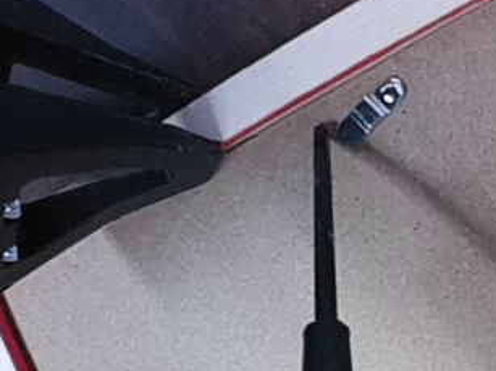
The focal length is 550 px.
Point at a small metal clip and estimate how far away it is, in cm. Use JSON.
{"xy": [383, 100], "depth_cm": 15.2}
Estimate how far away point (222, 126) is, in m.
0.162
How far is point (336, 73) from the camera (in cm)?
15.4
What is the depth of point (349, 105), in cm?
15.6
